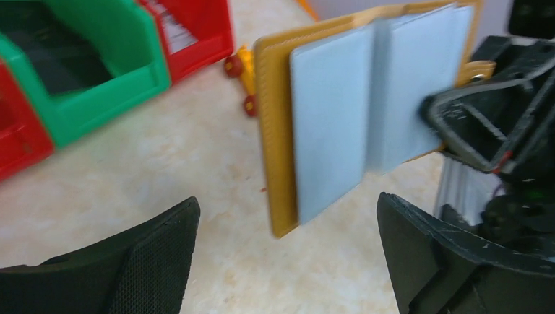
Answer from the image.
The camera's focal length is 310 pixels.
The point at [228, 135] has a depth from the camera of 36.7 centimeters.
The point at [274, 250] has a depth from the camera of 32.1 centimeters.
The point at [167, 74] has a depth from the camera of 31.1 centimeters.
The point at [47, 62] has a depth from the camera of 28.8 centimeters.
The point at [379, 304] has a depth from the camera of 35.4 centimeters.
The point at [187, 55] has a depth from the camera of 33.7 centimeters.
